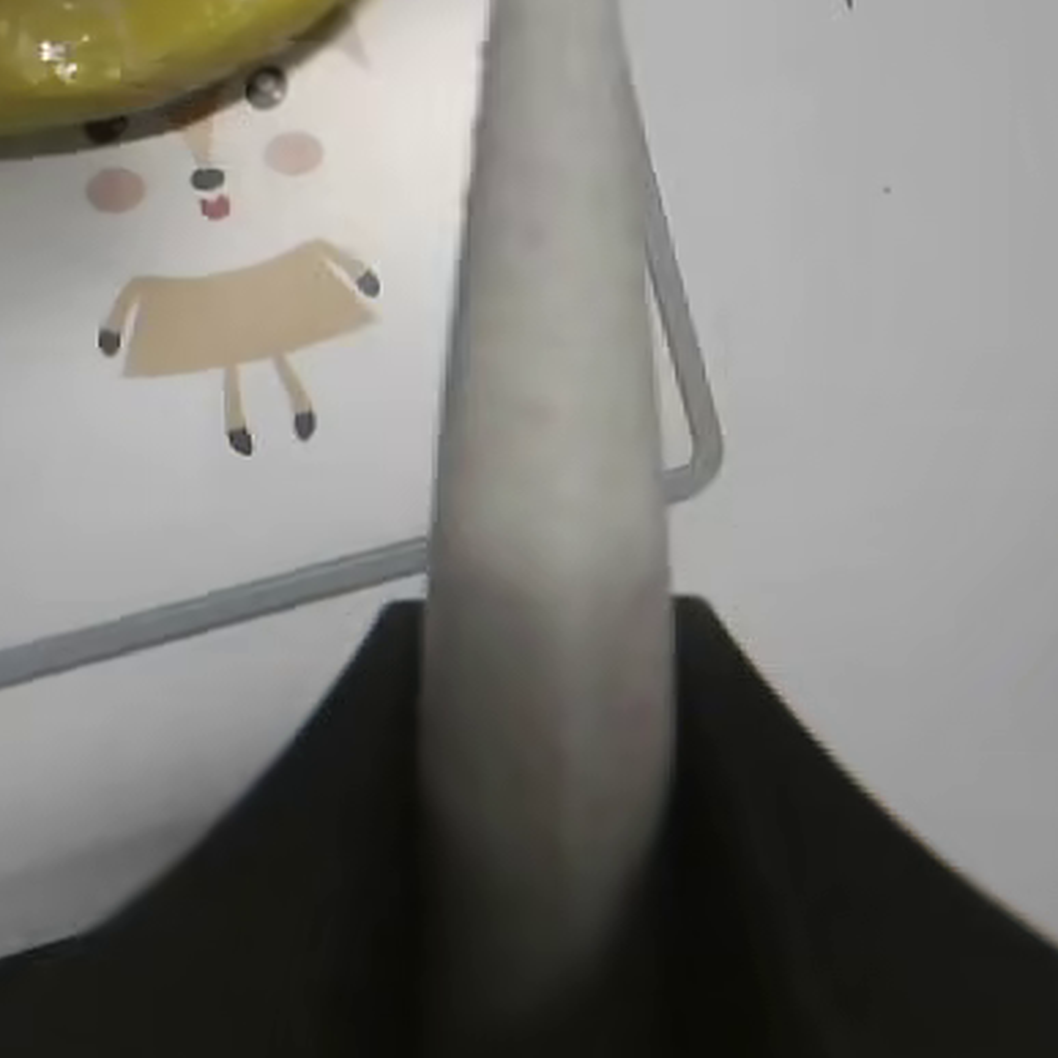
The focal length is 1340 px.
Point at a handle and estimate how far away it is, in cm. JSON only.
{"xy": [553, 452], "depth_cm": 9.9}
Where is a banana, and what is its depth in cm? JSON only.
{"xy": [69, 1], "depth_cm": 29.4}
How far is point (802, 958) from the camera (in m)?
0.068
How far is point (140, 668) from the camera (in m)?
0.330
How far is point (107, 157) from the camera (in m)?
0.323
